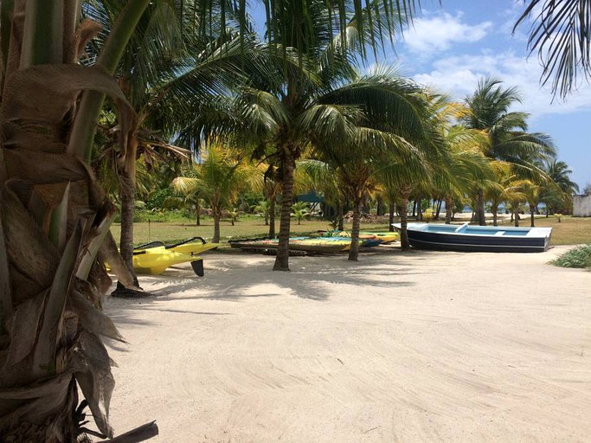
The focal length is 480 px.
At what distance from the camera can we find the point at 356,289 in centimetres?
875

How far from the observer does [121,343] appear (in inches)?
192

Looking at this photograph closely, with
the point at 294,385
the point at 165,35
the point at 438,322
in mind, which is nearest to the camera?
the point at 294,385

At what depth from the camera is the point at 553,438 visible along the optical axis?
2996 mm

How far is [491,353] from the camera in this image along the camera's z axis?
4730 mm

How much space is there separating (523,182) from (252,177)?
1746 cm

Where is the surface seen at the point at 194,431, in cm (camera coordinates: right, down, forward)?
(-64, 133, 307)

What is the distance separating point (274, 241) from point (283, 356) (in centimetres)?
1265

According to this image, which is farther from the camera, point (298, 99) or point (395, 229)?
point (395, 229)

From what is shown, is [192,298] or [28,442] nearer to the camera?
[28,442]

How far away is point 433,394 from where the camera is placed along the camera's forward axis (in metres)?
3.70

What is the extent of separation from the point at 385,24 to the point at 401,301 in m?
5.77

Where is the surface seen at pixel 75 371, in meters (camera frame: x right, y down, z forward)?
(-0.78, 0.53, 1.72)

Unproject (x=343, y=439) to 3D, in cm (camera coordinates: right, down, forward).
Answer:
(29, 135, 300)

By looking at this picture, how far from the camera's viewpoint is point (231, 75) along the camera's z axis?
8.30 meters

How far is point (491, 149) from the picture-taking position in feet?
94.7

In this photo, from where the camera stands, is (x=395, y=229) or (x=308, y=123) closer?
(x=308, y=123)

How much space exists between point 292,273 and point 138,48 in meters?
6.50

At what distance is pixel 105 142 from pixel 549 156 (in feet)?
90.4

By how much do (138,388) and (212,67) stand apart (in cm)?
585

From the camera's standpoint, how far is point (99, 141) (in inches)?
372

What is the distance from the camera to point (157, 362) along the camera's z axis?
14.3 ft

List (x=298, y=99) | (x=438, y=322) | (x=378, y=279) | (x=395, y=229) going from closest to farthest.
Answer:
1. (x=438, y=322)
2. (x=378, y=279)
3. (x=298, y=99)
4. (x=395, y=229)
